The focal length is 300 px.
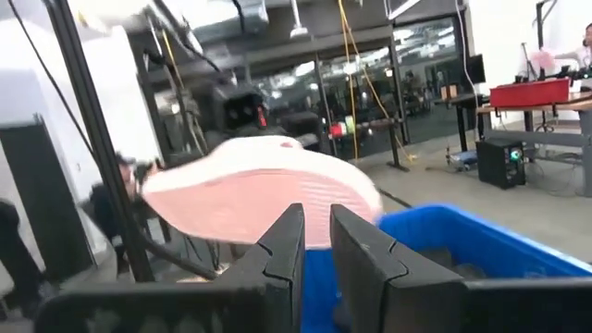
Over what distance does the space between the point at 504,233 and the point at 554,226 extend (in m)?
2.707

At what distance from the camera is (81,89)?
2.330 feet

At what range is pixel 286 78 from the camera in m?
5.278

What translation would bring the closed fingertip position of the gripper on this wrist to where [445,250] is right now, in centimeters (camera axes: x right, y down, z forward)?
(29.2, 15.4, 49.1)

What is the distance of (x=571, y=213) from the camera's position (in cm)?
259.0

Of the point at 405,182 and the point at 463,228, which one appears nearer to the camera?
the point at 463,228

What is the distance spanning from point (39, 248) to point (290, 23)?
4658 mm

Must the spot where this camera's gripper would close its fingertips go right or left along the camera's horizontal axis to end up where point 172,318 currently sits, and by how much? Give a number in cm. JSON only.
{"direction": "left", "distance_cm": 2.5}

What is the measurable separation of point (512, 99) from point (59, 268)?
5188mm

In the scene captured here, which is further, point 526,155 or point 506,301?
point 526,155

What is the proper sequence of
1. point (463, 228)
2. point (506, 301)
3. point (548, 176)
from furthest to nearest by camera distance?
point (548, 176), point (463, 228), point (506, 301)

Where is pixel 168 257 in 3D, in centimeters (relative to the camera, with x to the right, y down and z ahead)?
(-33.9, 25.1, 80.7)

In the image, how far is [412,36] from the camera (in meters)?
5.200

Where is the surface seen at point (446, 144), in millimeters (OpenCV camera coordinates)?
(2747, -357, 5430)

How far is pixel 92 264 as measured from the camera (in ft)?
11.459

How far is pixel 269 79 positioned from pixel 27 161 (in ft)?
11.547

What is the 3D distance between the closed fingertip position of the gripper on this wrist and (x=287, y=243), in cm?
3.9

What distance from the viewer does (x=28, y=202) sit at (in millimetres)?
3028

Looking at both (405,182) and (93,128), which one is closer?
(93,128)

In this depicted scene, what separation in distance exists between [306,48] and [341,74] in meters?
0.757

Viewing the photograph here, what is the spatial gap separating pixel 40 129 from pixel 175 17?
1.933 m

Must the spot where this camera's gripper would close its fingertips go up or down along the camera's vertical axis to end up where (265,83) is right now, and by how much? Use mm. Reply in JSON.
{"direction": "up", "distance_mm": 1437}

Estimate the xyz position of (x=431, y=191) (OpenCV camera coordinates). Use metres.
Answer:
(1.706, 0.331, 3.741)

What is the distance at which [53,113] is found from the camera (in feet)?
10.986

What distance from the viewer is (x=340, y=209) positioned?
0.321 ft

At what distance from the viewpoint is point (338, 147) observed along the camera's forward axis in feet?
17.836

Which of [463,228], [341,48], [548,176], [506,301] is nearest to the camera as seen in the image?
[506,301]
